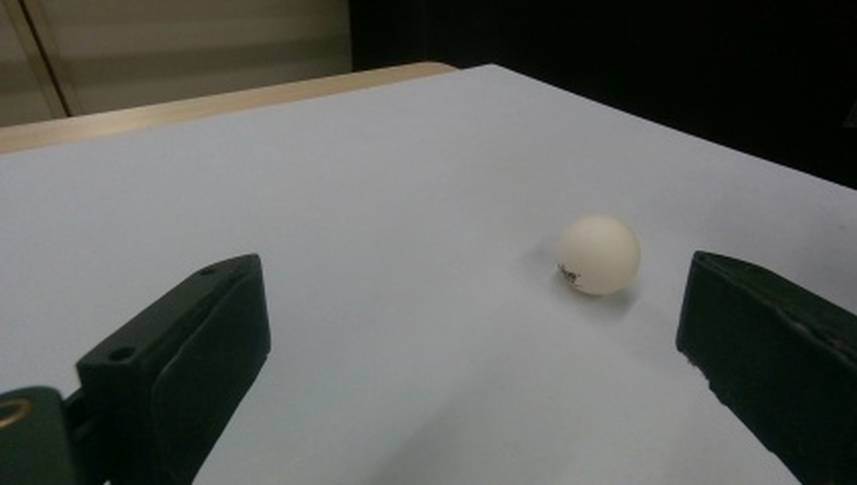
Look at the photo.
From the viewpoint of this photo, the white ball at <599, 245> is 21 centimetres away.
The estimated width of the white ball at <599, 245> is 4 centimetres.
